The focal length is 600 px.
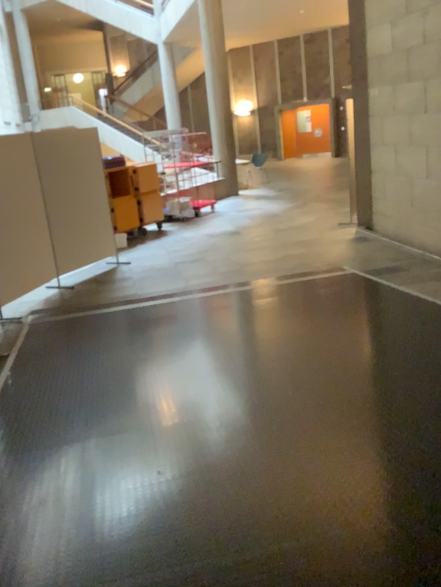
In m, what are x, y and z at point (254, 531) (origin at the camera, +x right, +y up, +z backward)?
(0.13, -0.90, -2.29)

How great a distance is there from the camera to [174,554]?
2.22m

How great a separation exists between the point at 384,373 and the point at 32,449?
2069 millimetres

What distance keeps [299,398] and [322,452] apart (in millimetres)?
627

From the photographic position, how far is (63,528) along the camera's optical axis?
2478 millimetres

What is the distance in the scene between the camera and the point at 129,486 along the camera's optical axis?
108 inches

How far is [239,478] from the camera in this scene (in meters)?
2.68

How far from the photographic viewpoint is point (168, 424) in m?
3.32

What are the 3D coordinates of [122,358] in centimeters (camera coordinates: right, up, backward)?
(-73, -49, -449)

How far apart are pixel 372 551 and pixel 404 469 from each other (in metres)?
0.57

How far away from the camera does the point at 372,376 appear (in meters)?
3.63

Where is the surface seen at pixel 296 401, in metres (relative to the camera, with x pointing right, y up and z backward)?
(0.43, -0.61, -3.41)

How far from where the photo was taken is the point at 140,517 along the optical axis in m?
2.48

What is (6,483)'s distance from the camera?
289cm

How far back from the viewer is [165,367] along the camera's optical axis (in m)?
4.21
